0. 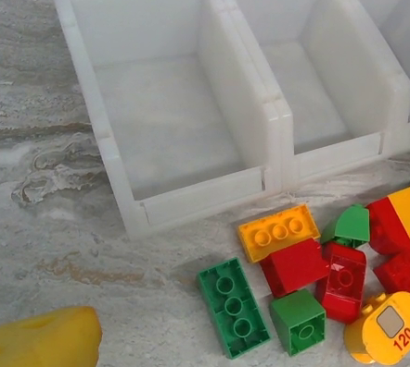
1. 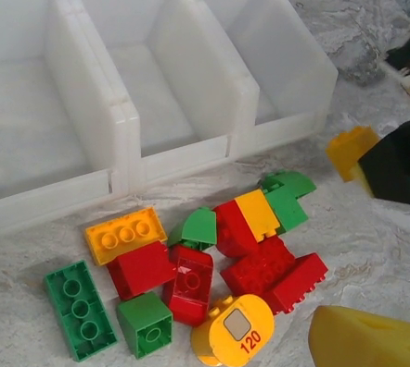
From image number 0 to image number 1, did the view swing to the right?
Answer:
yes
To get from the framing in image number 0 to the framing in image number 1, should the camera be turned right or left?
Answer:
right
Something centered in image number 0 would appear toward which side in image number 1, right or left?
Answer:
left
